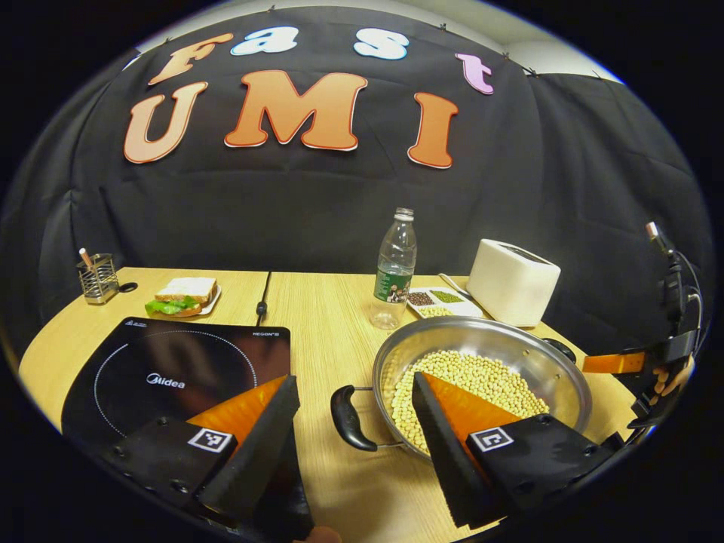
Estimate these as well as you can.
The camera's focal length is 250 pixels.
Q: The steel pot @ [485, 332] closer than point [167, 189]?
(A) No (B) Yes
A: B
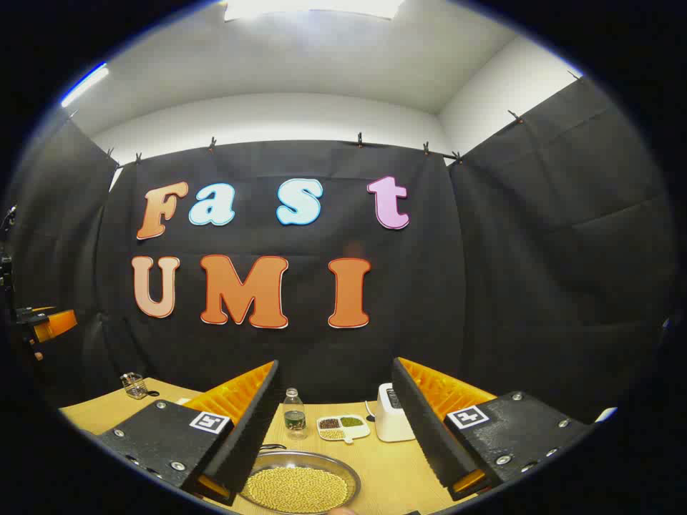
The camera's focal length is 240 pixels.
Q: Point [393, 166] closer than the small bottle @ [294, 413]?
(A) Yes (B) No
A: B
